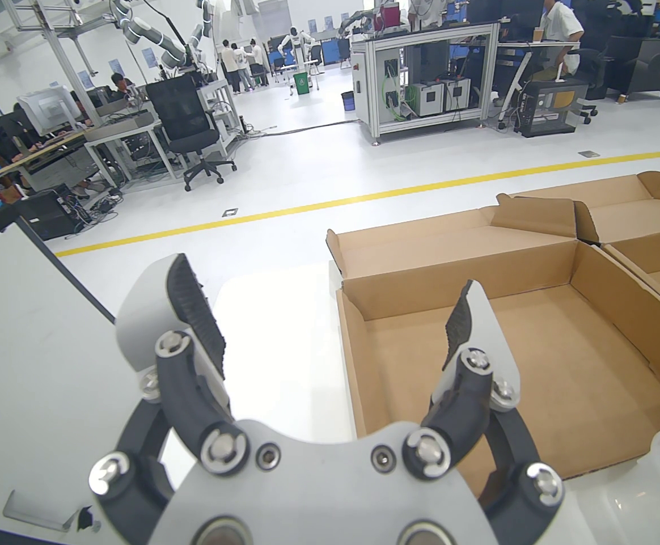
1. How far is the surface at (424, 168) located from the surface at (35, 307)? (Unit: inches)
98.4
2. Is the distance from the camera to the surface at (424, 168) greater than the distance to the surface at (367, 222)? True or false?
true
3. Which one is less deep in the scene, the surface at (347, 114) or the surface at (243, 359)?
surface at (243, 359)
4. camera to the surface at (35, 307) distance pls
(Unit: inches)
15.8
